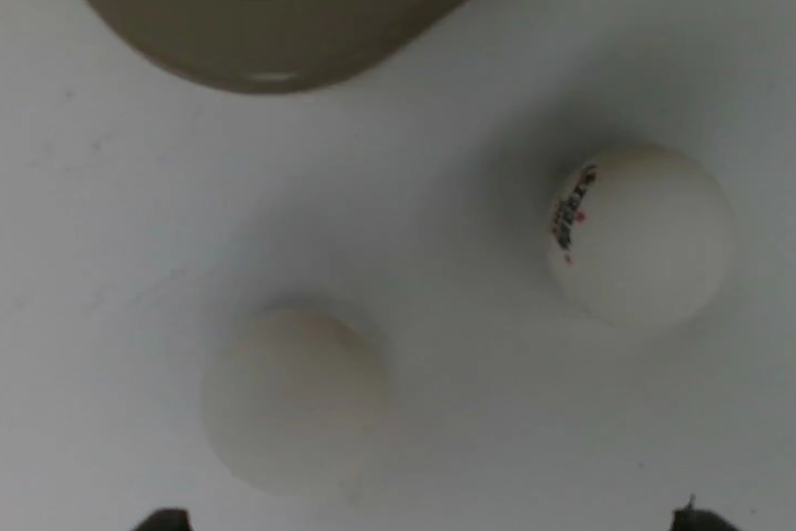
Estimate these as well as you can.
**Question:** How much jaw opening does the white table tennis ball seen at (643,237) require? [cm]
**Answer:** 3.9

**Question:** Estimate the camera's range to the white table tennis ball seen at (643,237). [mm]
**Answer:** 203

